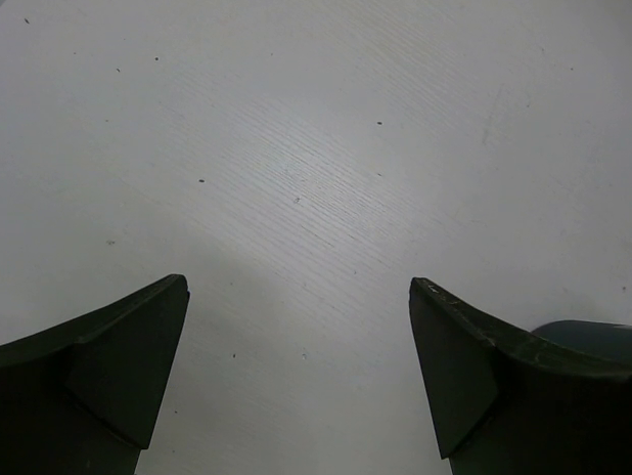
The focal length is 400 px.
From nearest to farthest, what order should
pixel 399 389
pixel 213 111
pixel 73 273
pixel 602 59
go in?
1. pixel 73 273
2. pixel 213 111
3. pixel 399 389
4. pixel 602 59

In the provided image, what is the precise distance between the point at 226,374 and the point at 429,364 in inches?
8.52

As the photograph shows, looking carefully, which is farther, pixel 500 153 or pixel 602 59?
pixel 602 59

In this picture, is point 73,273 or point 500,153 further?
point 500,153

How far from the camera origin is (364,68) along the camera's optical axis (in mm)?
345

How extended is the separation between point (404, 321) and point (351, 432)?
0.326ft

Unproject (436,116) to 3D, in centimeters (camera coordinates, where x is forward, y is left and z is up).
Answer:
(35.8, -10.7, 10.8)

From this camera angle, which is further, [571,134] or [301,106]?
[571,134]

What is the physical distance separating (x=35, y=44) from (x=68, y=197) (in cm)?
11.4

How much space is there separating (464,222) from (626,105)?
0.225 meters

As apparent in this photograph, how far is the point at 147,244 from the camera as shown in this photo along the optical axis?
29.7 centimetres

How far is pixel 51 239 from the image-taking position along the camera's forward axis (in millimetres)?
282

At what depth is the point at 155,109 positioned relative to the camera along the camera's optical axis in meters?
0.303

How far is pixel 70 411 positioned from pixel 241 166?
0.833ft

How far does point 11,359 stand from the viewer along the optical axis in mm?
72

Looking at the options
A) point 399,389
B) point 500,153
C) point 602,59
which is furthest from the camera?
point 602,59

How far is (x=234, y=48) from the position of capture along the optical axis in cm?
32.0

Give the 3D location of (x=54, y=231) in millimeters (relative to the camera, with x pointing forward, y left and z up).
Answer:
(283, 187, 4)

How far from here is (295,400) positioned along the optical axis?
31.4cm

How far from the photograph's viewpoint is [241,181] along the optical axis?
0.315 metres

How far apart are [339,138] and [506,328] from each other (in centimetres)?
26.3

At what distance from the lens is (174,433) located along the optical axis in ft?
0.961

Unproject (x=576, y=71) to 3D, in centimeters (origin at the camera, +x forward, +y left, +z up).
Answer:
(39.7, -25.7, 16.4)
